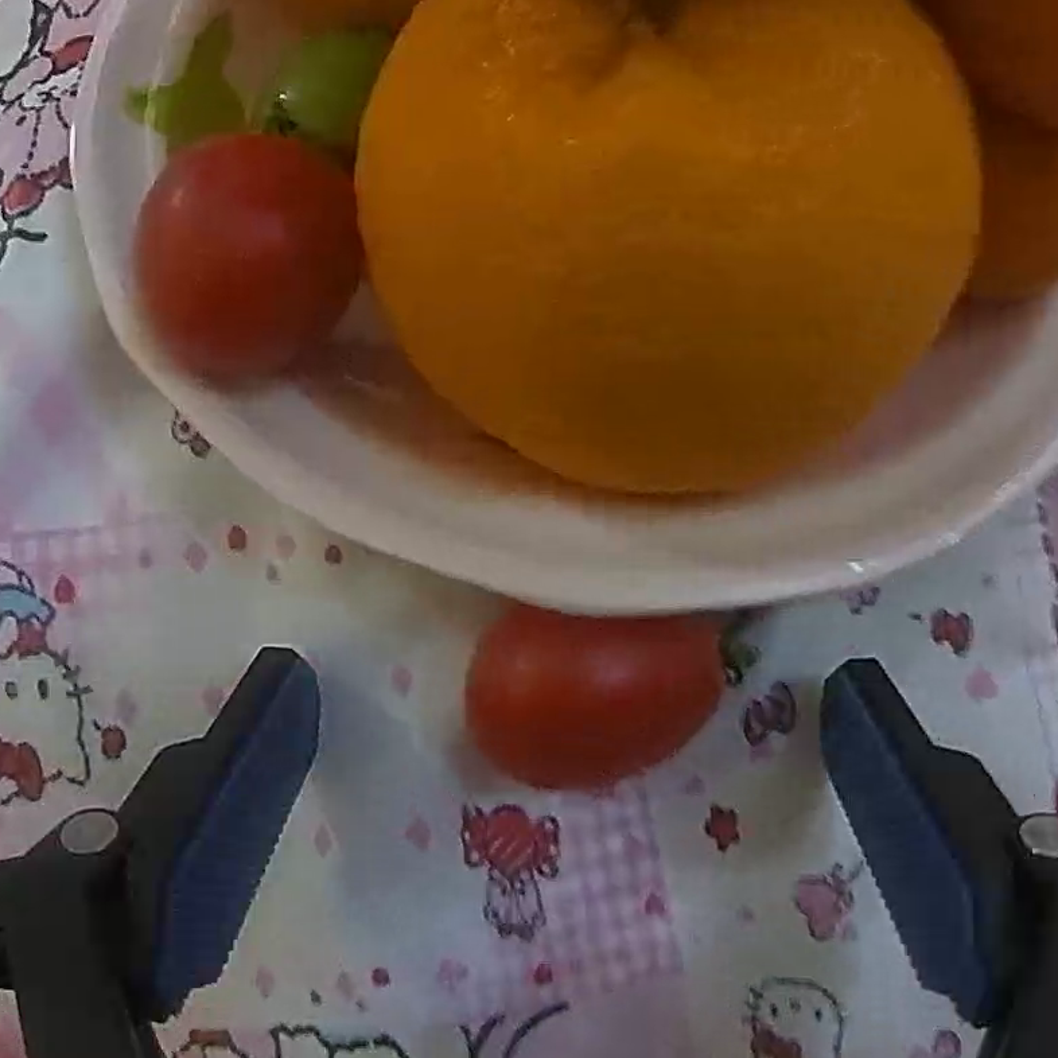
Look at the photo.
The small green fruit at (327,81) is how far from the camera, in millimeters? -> 116 millimeters.
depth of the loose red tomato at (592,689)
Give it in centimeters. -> 10.1 centimeters.
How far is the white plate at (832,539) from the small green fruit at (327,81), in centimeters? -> 10.0 centimeters.
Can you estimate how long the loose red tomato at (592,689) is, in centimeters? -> 3.4 centimeters.
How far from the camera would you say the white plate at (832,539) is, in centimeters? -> 10.5 centimeters.
